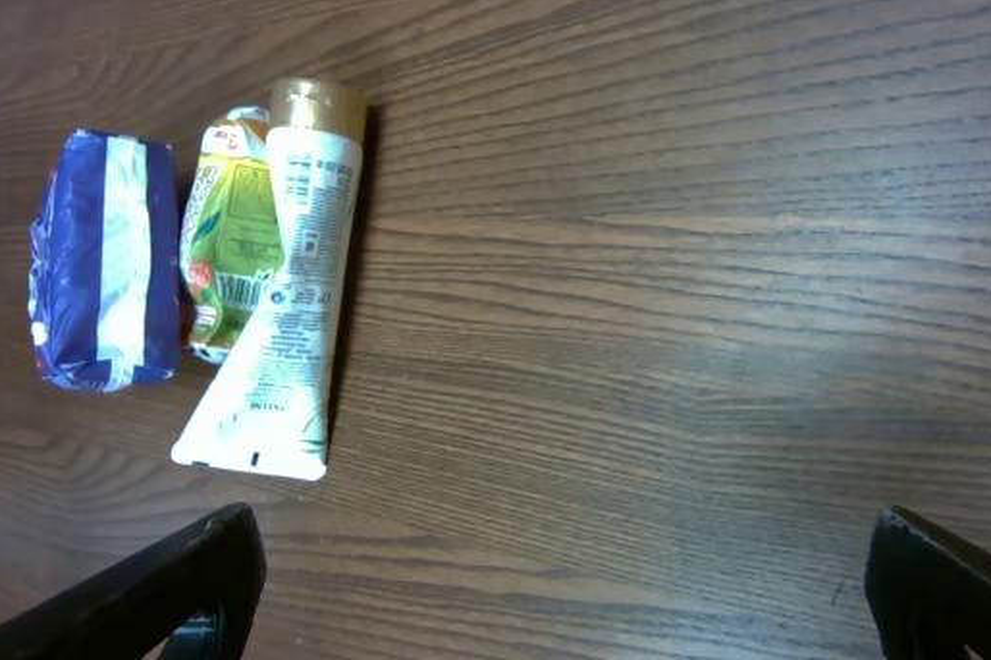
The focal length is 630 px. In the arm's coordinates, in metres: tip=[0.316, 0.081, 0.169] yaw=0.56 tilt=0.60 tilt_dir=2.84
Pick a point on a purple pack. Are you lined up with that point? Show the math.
Purple pack: pixel (101, 280)
Where the gripper would land if lowered vertically: (739, 403)
Error right in the image ≈ -0.305 m
Error up in the image ≈ 0.052 m
Image right, in the arm's axes = (cos(yaw), sin(yaw)) = (cos(0.56), sin(0.56)) = (0.847, 0.531)
Image up, in the arm's axes = (-sin(yaw), cos(yaw)) = (-0.531, 0.847)
Move = error right × image right + error up × image up = -0.305 × (0.847, 0.531) + 0.052 × (-0.531, 0.847) = (-0.286, -0.118) m
New position = tip + move = (0.316, 0.081) + (-0.286, -0.118) = (0.030, -0.037) m
Distance to move = √((-0.286)² + (-0.118)²) = 0.309 m
Lined up (within 0.02 m)? 0.309 ≥ 0.02, so no
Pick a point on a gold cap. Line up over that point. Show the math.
Gold cap: pixel (321, 107)
Where the gripper would land if lowered vertically: (739, 403)
Error right in the image ≈ -0.197 m
Error up in the image ≈ 0.139 m
Image right, in the arm's axes = (cos(yaw), sin(yaw)) = (cos(0.56), sin(0.56)) = (0.847, 0.531)
Image up, in the arm's axes = (-sin(yaw), cos(yaw)) = (-0.531, 0.847)
Move = error right × image right + error up × image up = -0.197 × (0.847, 0.531) + 0.139 × (-0.531, 0.847) = (-0.241, 0.013) m
New position = tip + move = (0.316, 0.081) + (-0.241, 0.013) = (0.075, 0.094) m
Distance to move = √((-0.241)² + 0.013²) = 0.241 m
Already lined up (within 0.02 m)? 0.241 ≥ 0.02, so no
